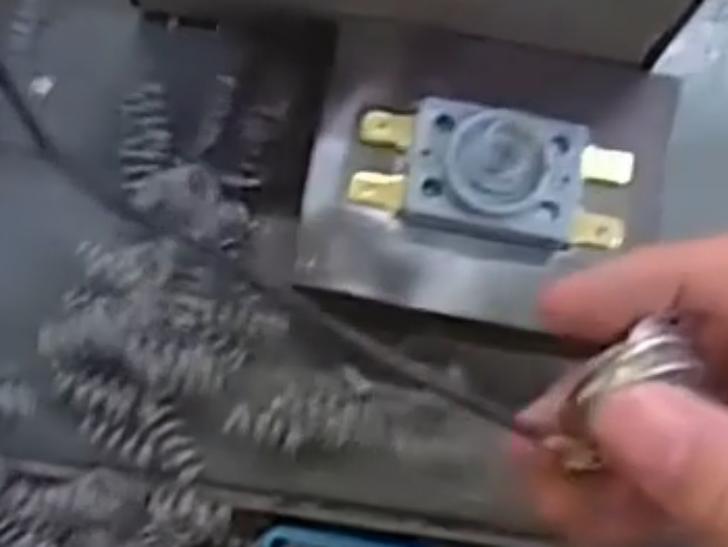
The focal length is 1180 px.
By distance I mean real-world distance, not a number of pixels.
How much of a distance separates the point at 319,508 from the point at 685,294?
0.391ft

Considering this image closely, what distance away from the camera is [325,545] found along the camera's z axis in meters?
0.288

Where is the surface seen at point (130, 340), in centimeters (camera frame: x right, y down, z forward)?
(-5.3, 1.5, 26.3)

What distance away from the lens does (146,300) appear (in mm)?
269

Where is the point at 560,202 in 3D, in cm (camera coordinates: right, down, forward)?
(4.3, -1.6, 26.3)

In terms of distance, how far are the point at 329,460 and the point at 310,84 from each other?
0.089 metres

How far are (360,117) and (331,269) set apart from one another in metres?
0.037

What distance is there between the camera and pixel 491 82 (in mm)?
278

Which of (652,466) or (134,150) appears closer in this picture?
(652,466)

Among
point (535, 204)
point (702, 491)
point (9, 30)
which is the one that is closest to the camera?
point (702, 491)

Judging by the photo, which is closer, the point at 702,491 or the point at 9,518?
the point at 702,491

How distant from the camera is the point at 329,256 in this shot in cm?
26.3

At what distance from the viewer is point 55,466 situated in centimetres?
28.2

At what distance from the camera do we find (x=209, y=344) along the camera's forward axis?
27.1cm

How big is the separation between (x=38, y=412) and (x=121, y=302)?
0.127 feet

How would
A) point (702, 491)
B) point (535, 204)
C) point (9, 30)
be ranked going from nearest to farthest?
point (702, 491)
point (535, 204)
point (9, 30)

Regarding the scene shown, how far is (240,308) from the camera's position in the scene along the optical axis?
11.03 inches

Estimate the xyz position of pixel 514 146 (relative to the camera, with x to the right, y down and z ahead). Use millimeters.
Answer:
(33, -28, 262)

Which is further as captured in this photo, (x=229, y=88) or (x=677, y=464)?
(x=229, y=88)

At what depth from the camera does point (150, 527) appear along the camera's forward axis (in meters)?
0.278

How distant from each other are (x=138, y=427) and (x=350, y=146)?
8.1 centimetres

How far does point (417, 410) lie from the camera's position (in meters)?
0.277

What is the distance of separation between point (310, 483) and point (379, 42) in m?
0.105
